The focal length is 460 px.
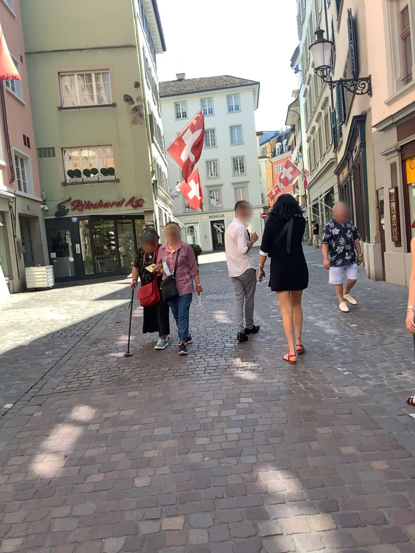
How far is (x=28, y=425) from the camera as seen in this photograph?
352cm

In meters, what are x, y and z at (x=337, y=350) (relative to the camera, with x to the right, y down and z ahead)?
(1.37, 0.80, 4.88)

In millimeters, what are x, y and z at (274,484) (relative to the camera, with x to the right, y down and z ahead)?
(348, 1100, 2416)

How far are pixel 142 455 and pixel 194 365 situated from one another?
190 cm

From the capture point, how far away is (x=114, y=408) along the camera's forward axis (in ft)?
12.1

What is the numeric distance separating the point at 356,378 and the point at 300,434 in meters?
1.25

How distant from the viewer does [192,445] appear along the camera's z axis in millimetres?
2926

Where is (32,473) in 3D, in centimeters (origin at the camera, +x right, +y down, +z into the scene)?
(-106, 119, 277)

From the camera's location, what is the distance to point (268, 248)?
471cm

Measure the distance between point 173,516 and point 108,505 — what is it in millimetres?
368

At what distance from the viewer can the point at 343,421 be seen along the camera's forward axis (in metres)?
3.15

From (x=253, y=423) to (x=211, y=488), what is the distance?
840 millimetres

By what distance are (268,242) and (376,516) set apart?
2977mm

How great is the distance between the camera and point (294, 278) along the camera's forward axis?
15.1 feet

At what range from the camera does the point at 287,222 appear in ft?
15.1

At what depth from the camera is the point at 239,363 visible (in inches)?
184

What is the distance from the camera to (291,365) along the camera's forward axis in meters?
4.50
